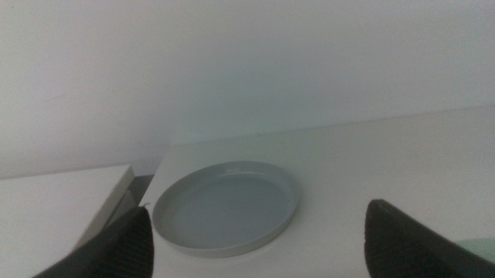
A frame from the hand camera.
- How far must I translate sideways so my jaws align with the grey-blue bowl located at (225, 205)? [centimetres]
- 3.4 cm left, roughly.
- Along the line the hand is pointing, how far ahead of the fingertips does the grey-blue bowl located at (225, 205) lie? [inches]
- It's 12.6 in.
